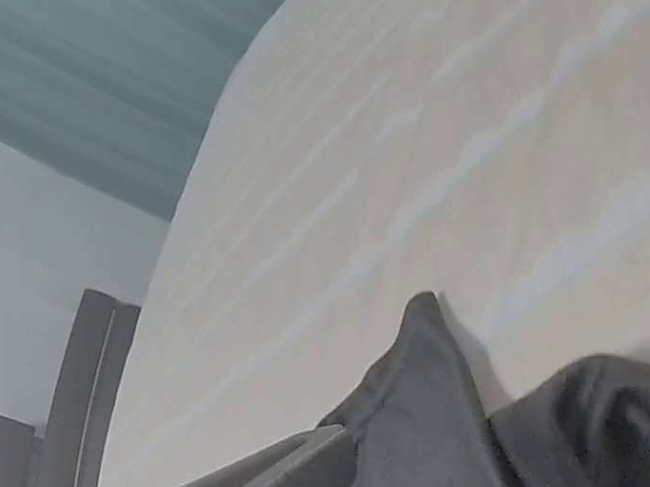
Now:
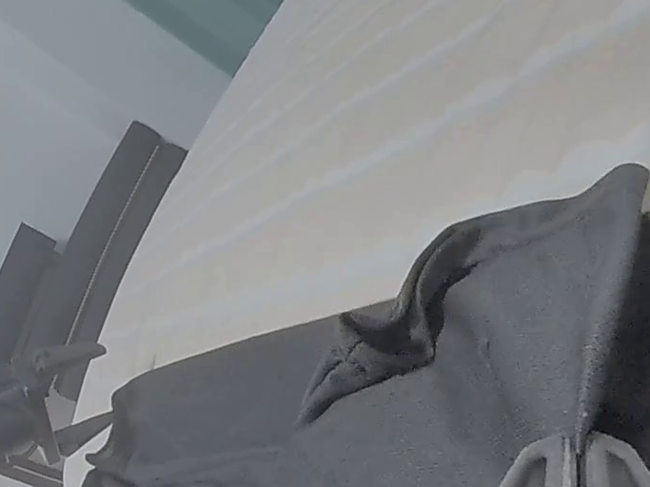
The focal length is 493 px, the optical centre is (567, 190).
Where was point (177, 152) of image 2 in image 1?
[132, 316]
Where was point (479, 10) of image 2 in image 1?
[348, 164]
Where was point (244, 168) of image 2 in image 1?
[182, 347]
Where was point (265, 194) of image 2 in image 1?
[201, 378]
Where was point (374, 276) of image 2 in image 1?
hidden
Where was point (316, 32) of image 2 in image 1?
[225, 189]
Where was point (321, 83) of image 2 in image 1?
[232, 250]
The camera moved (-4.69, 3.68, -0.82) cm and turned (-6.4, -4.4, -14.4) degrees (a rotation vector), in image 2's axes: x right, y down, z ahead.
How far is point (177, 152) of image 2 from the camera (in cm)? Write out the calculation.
Match in image 1: (132, 316)
Lens distortion: too large to triangulate
Depth ≈ 187.3 cm
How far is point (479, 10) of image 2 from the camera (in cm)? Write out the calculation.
Match in image 1: (348, 164)
Lens distortion: too large to triangulate
Depth ≈ 31.6 cm
